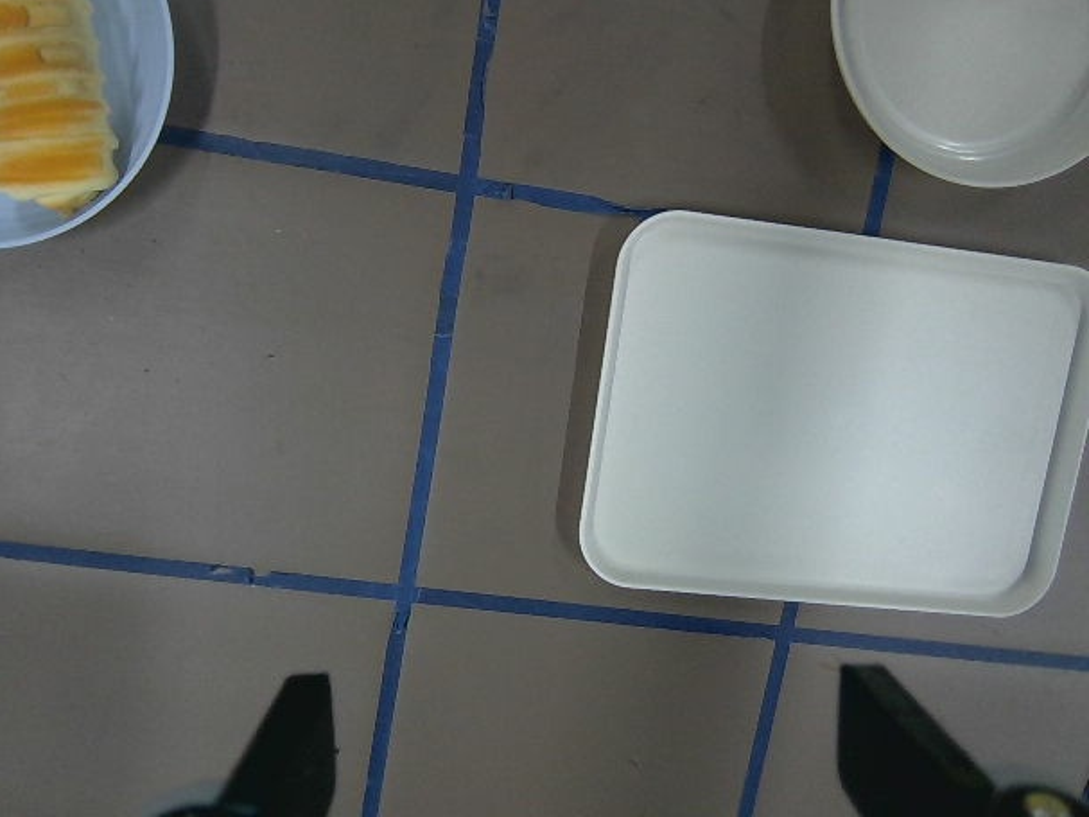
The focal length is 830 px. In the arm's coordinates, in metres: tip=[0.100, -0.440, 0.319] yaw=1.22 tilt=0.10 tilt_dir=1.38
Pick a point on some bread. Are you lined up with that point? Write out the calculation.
Bread: at (20, 99)
Where the gripper would land: (483, 435)
Gap right in the picture ≈ -0.216 m
Gap up in the picture ≈ 0.177 m
Picture right, in the arm's axes = (cos(yaw), sin(yaw)) = (cos(1.22), sin(1.22)) = (0.344, 0.939)
Picture up, in the arm's axes = (-sin(yaw), cos(yaw)) = (-0.939, 0.344)
Move = gap right × picture right + gap up × picture up = -0.216 × (0.344, 0.939) + 0.177 × (-0.939, 0.344) = (-0.241, -0.142) m
Target = tip + move = (0.100, -0.440) + (-0.241, -0.142) = (-0.141, -0.582) m
Length of the move = √((-0.241)² + (-0.142)²) = 0.280 m
Lined up (within 0.02 m)? 0.280 ≥ 0.02, so no
